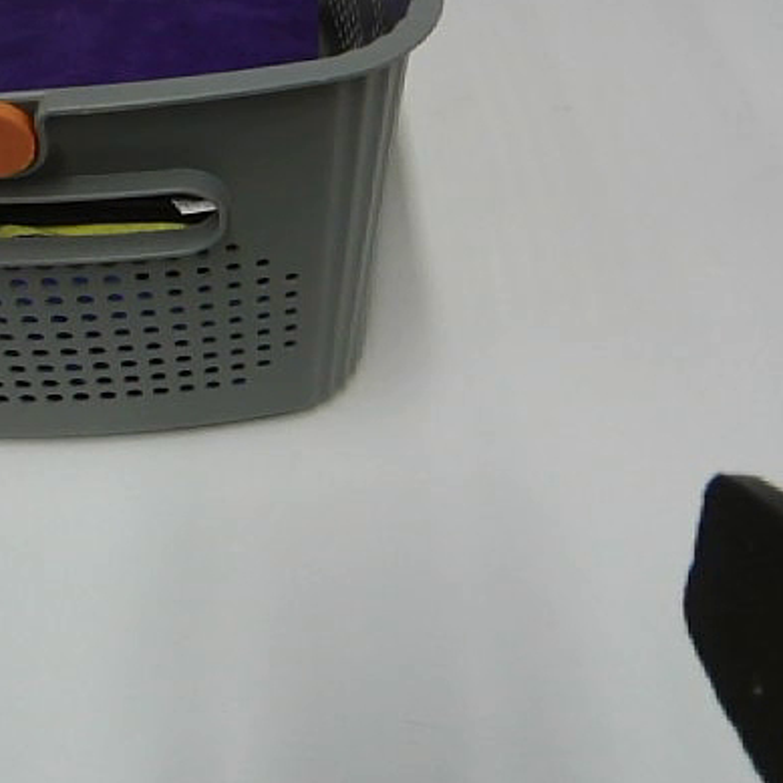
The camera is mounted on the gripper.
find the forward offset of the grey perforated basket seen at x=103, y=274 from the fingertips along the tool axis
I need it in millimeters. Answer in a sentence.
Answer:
Along the tool axis, the grey perforated basket seen at x=103, y=274 sits beyond the tool tip by 203 millimeters.
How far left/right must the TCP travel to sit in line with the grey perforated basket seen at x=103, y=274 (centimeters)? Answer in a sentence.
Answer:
Seen from the wrist camera, the grey perforated basket seen at x=103, y=274 is offset from the fingertips by 6.1 centimeters left.
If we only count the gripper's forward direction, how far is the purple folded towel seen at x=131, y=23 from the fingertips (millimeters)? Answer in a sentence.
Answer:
Measured along the approach axis, the fingertips are short of the purple folded towel seen at x=131, y=23 by 375 millimeters.
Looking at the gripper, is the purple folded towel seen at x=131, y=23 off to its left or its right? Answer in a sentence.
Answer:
To center on the purple folded towel seen at x=131, y=23, the arm must translate left.
